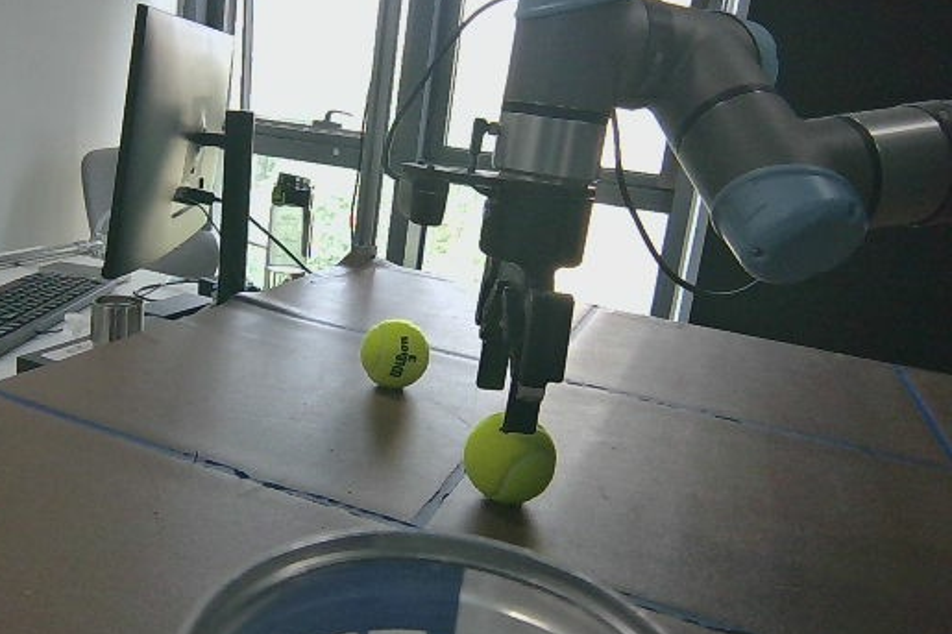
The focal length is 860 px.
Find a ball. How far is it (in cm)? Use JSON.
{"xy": [511, 466], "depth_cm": 60.7}
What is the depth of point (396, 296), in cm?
122.7
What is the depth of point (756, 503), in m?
0.682
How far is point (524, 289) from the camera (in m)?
0.569
